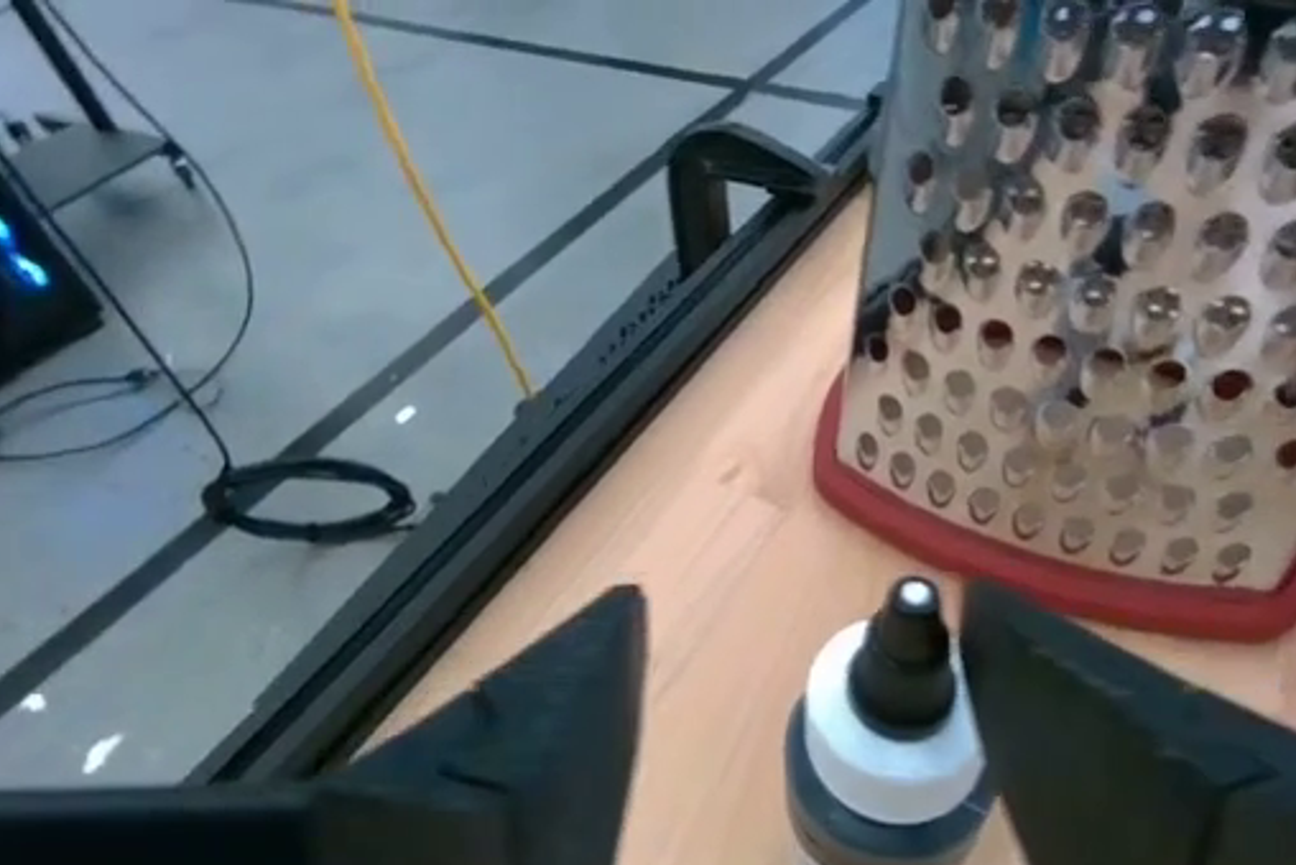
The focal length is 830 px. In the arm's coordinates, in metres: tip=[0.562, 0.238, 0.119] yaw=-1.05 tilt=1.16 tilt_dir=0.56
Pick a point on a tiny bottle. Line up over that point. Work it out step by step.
Tiny bottle: pixel (891, 748)
Going straight down, the gripper lands at: (799, 694)
Offset right in the image ≈ 0.013 m
Offset up in the image ≈ -0.010 m
Image right, in the arm's axes = (cos(yaw), sin(yaw)) = (cos(-1.05), sin(-1.05)) = (0.498, -0.867)
Image up, in the arm's axes = (-sin(yaw), cos(yaw)) = (0.867, 0.498)
Move = offset right · image right + offset up · image up = 0.013 · (0.498, -0.867) + (-0.010) · (0.867, 0.498) = (-0.002, -0.016) m
Target = tip + move = (0.562, 0.238) + (-0.002, -0.016) = (0.560, 0.222) m
Distance to move = √((-0.002)² + (-0.016)²) = 0.016 m
Lined up to begin with (within 0.02 m)? 0.016 < 0.02, so yes
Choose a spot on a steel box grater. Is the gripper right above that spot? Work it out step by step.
Steel box grater: pixel (1123, 284)
Going straight down, the gripper lands at: (799, 694)
Offset right in the image ≈ 0.074 m
Offset up in the image ≈ 0.088 m
Image right, in the arm's axes = (cos(yaw), sin(yaw)) = (cos(-1.05), sin(-1.05)) = (0.498, -0.867)
Image up, in the arm's axes = (-sin(yaw), cos(yaw)) = (0.867, 0.498)
Move = offset right · image right + offset up · image up = 0.074 · (0.498, -0.867) + 0.088 · (0.867, 0.498) = (0.113, -0.020) m
Target = tip + move = (0.562, 0.238) + (0.113, -0.020) = (0.675, 0.218) m
Distance to move = √(0.113² + (-0.020)²) = 0.115 m
Lined up (within 0.02 m)? 0.115 ≥ 0.02, so no
